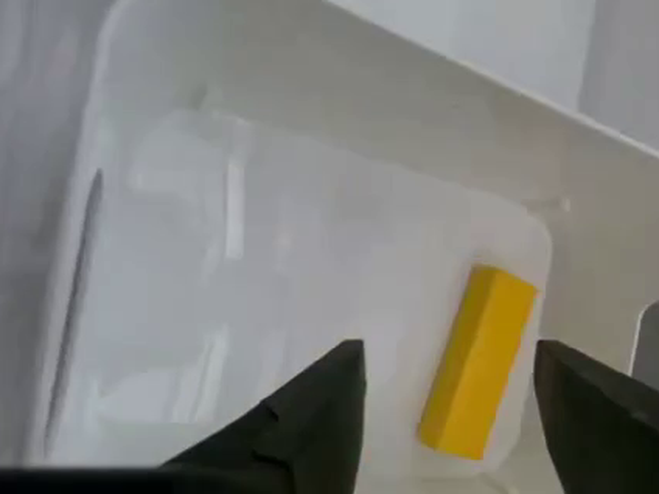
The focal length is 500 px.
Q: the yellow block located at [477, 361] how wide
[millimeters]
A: 30 millimeters.
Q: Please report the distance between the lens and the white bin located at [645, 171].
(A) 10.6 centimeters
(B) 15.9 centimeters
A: (B)
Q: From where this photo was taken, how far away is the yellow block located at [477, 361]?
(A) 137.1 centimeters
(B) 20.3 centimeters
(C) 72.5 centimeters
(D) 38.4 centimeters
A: (B)
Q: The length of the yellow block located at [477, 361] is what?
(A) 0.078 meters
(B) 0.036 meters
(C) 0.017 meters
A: (A)
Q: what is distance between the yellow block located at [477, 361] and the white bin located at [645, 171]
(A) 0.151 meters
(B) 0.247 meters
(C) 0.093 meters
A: (C)
